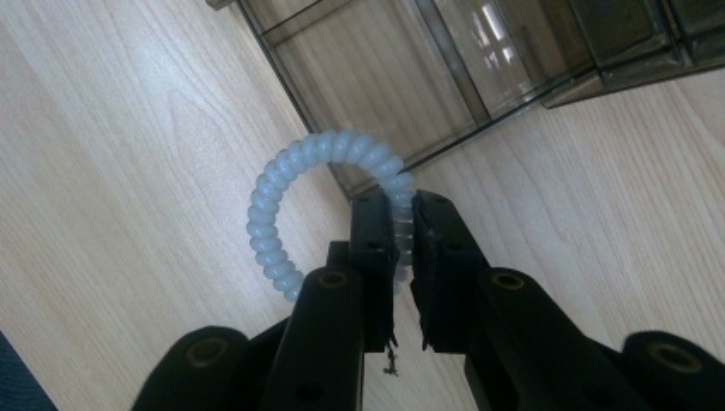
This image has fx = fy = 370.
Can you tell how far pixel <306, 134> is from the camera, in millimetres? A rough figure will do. Close to 167 millimetres.
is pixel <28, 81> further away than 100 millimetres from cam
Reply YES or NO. YES
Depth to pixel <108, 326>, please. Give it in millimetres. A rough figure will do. I'd estimate 174 millimetres.
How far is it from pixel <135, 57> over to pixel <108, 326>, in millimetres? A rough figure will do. It comes to 123 millimetres.
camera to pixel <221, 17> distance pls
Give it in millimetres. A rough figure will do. The camera is 158 millimetres from pixel <221, 17>.
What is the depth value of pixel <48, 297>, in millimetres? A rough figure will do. I'd say 170 millimetres.
